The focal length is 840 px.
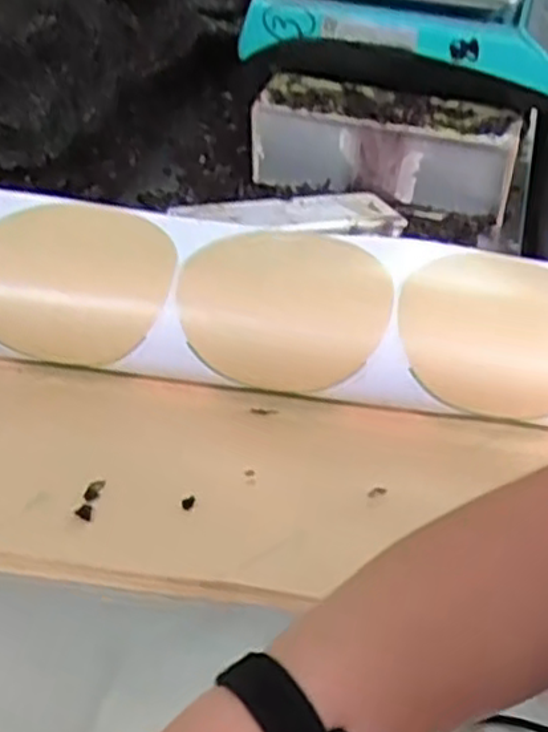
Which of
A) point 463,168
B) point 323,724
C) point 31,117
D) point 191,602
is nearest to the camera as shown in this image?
point 323,724

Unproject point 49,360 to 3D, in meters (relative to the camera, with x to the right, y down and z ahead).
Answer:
(-0.167, -0.003, 0.634)

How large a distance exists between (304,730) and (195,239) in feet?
1.315

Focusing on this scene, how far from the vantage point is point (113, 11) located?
0.876 meters

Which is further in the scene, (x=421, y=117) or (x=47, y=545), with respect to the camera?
(x=421, y=117)

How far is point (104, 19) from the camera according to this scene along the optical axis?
0.859m

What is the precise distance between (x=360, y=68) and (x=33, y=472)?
51.8 cm

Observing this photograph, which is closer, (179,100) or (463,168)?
(463,168)

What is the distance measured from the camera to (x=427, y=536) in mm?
365

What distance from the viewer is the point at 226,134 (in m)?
0.961

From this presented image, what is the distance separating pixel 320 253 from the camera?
628 millimetres

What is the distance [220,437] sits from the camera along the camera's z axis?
0.577m

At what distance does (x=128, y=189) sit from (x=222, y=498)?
425 mm

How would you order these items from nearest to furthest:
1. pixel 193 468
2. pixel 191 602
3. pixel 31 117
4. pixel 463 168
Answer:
pixel 191 602, pixel 193 468, pixel 31 117, pixel 463 168

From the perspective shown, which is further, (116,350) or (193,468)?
(116,350)

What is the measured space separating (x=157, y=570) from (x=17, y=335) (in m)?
0.228

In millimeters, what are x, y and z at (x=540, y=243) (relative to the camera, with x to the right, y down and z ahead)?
(462, -211, 1446)

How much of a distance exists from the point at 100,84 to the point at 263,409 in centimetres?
41.8

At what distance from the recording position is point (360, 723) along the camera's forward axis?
319 mm

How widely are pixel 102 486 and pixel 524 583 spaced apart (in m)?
0.299

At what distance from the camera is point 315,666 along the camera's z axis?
1.077 ft

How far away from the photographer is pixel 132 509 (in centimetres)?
52.9

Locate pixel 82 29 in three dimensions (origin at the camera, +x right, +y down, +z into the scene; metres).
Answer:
(-0.182, -0.320, 0.830)
